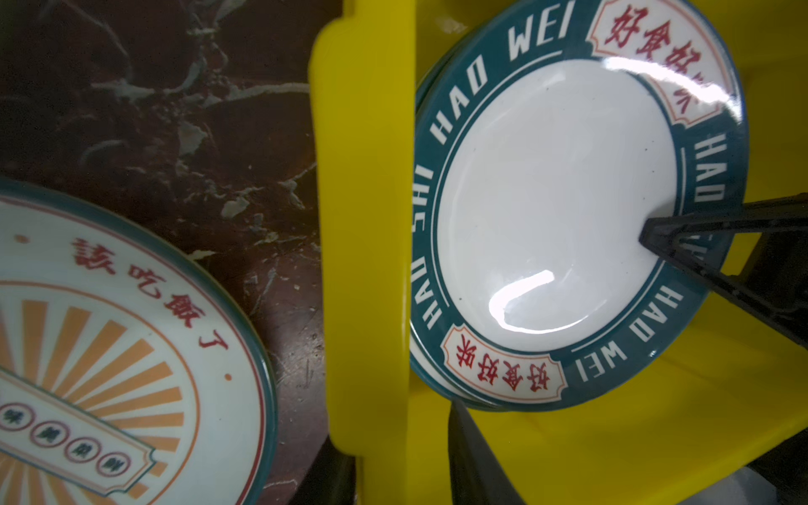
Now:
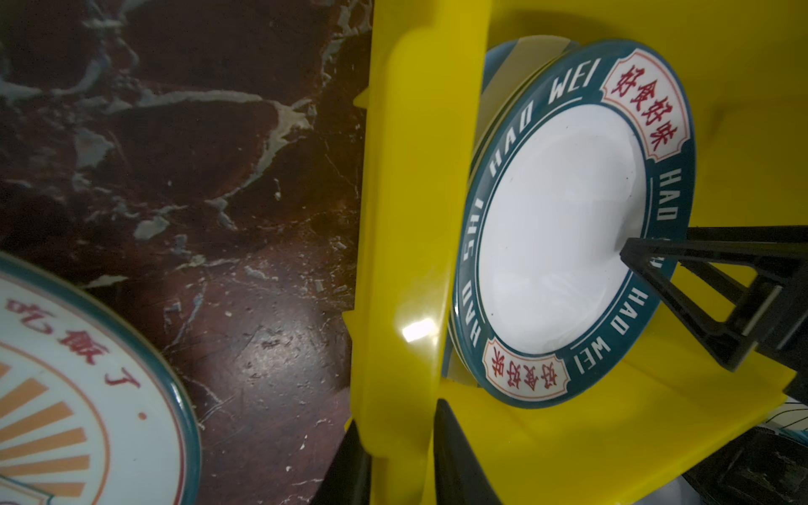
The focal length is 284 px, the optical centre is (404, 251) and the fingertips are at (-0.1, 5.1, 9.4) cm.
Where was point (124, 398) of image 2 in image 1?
[213, 360]
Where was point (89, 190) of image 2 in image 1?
[187, 175]
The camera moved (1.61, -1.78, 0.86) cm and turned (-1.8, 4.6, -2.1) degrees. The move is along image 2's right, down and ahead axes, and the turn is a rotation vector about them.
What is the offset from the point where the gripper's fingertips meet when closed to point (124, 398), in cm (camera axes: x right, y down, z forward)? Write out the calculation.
In image 1: (213, 360)
Lens distortion: small
Without the rotation = (213, 360) rotated by (1.8, -4.6, 2.1) degrees = (176, 348)
Parallax in x = 176 - 124 = 52 px
Pixels from centre = 176 - 404 = -228 px
Depth = (focal length * move right - pixels from centre * move ahead) / parallax = (284 * 1.61 - (-228) * 0.86) / 52 = (457.24 - (-196.08)) / 52 = 653.32 / 52 = 12.6 cm
Right of the camera ~ -12.5 cm
Down from the camera ~ 6.1 cm
From the fingertips = (right, down, depth) - fingertips = (-12.5, 6.1, 12.6) - (-0.1, 5.1, 9.4) = (-12.4, 1.0, 3.2) cm
Would closing now pinch that exact spot? no
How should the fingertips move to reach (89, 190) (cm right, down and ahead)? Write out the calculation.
In image 1: (187, 175)
Lens distortion: small
Without the rotation = (187, 175) rotated by (1.8, -4.6, 2.1) degrees = (149, 151)
Parallax in x = 149 - 89 = 60 px
Pixels from centre = 149 - 404 = -255 px
Depth = (focal length * move right - pixels from centre * move ahead) / parallax = (284 * 1.61 - (-255) * 0.86) / 60 = (457.24 - (-219.3)) / 60 = 676.54 / 60 = 11.3 cm
Right of the camera = (x - centre x) * depth / focal length = (89 - 404) * 11.3 / 284 = -12.5 cm
Down from the camera = (y - centre y) * depth / focal length = (190 - 251) * 11.3 / 284 = -2.4 cm
From the fingertips = (right, down, depth) - fingertips = (-12.5, -2.4, 11.3) - (-0.1, 5.1, 9.4) = (-12.4, -7.5, 1.9) cm
Would closing now pinch that exact spot? no
